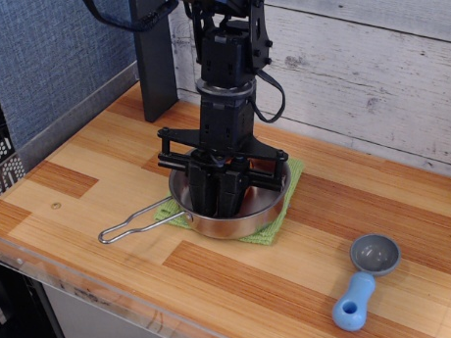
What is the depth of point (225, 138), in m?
0.429
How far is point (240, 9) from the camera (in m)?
0.365
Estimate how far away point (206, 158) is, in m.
0.460
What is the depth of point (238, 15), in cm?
36.8
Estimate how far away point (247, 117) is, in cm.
44.2
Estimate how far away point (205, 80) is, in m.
0.411
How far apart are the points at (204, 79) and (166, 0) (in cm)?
9.9
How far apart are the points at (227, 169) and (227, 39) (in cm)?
9.9
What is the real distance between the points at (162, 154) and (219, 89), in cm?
8.0
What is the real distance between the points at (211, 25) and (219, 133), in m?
0.076
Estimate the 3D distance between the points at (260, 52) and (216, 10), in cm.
5.4
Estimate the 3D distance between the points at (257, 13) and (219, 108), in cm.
7.0
